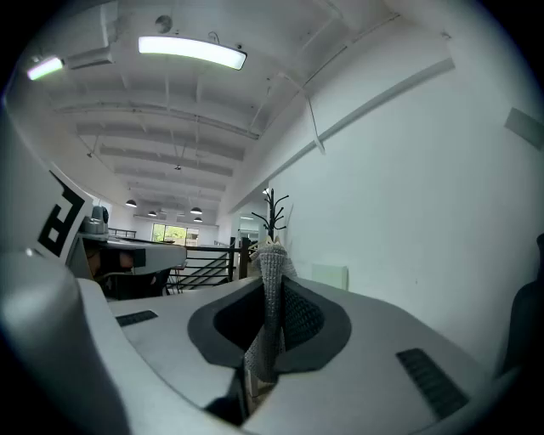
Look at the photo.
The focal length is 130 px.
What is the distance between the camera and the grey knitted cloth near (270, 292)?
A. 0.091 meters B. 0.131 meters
A
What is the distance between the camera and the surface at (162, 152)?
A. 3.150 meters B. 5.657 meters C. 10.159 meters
A
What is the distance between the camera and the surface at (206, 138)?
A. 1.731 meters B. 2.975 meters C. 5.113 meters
B
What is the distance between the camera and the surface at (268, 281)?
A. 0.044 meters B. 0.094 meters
B
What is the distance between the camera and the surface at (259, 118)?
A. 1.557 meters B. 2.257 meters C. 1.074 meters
B
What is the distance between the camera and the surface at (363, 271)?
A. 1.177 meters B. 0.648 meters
B
